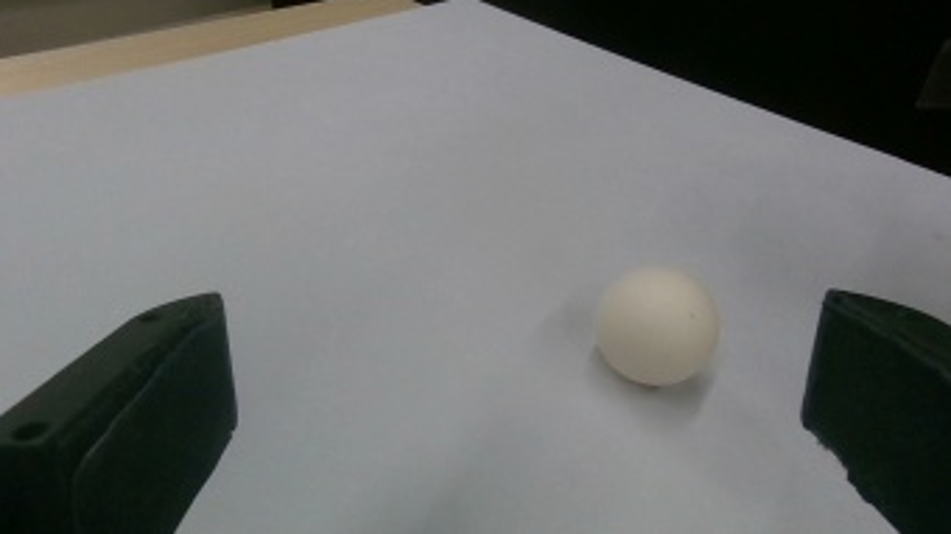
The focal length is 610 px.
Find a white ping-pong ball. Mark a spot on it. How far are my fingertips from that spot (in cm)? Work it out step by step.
Where the fingertips would meet: pixel (507, 317), depth ≈ 11.4 cm
White ping-pong ball: pixel (655, 314), depth ≈ 18.9 cm
Forward = object depth − fingertip depth = 18.9 − 11.4 = 7.5 cm
Right of the fingertips ≈ 5.2 cm
Down from the fingertips ≈ 0.4 cm
Total distance = √(forward² + right² + down²) = √(7.5² + 5.2² + 0.4²) = 9.1 cm
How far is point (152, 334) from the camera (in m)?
0.073
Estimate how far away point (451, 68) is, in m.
0.402
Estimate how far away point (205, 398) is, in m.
0.078
